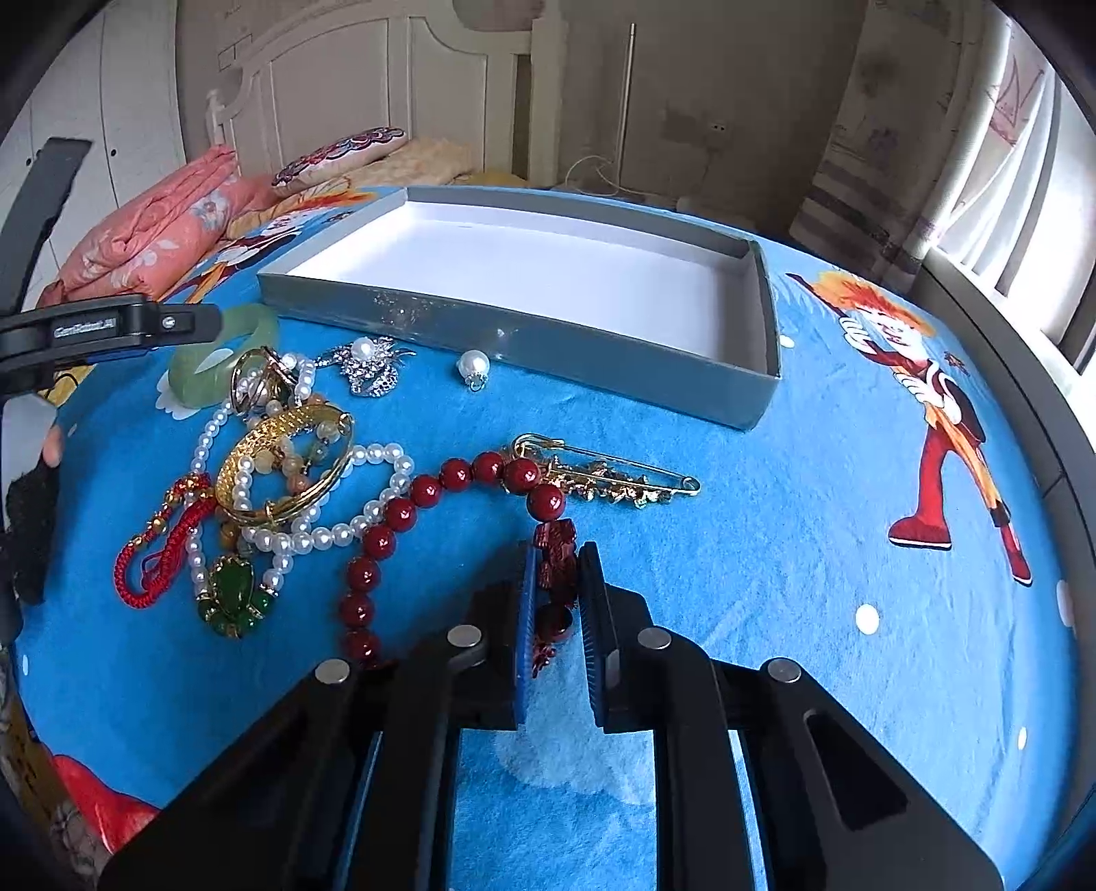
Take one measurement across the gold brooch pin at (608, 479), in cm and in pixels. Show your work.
True span ≈ 6.0 cm
Opposite edges: (510, 451), (671, 497)
Span in the image = √((671 - 510)² + (497 - 451)²) = 167 px
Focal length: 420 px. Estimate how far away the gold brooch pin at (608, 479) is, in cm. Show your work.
Distance = focal length × true span / span in the image = 420 × 6.0 / 167 = 15.1 cm
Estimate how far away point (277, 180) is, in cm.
73.1
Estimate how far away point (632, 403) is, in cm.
17.9
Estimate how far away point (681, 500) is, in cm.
14.8
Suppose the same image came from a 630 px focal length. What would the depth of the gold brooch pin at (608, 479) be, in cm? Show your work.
Distance = focal length × true span / span in the image = 630 × 6.0 / 167 = 22.6 cm
